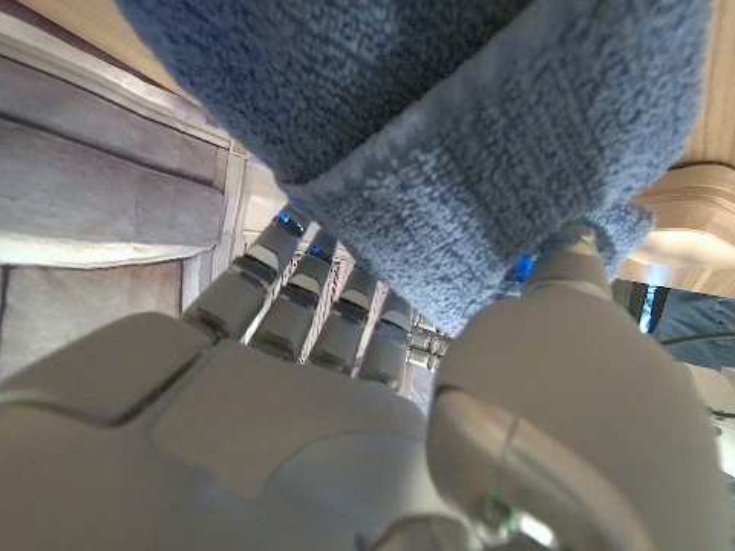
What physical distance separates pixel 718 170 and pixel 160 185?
1.774 feet

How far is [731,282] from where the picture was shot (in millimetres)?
487

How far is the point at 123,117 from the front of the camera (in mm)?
398

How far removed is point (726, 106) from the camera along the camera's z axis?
18.6 cm

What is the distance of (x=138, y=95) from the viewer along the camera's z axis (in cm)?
40.7

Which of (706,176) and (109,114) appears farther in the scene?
(109,114)

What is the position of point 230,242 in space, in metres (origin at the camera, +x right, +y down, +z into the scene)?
(-0.196, -0.043, 0.501)

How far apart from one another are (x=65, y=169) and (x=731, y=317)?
1403 mm

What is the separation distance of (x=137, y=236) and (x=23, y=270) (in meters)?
0.104

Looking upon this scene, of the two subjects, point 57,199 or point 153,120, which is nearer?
point 57,199

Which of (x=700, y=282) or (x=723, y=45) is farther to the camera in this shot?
(x=700, y=282)

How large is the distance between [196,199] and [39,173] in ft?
0.490

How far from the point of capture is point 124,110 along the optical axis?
0.398m

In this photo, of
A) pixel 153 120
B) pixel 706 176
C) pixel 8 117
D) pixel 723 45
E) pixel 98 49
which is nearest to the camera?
pixel 723 45

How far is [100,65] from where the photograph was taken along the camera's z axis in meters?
0.376

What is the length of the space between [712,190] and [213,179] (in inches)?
20.41

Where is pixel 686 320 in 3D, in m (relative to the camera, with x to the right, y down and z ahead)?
(0.946, 0.124, 0.963)

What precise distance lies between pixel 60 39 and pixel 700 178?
22.40 inches

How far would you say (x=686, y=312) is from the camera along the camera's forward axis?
96.2 cm

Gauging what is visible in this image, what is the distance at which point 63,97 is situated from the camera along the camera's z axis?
0.358 m

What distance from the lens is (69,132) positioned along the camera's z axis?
1.191ft

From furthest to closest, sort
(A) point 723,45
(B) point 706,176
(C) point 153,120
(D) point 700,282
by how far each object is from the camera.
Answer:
(D) point 700,282, (C) point 153,120, (B) point 706,176, (A) point 723,45

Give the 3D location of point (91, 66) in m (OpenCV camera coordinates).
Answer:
(-0.284, -0.199, 0.371)
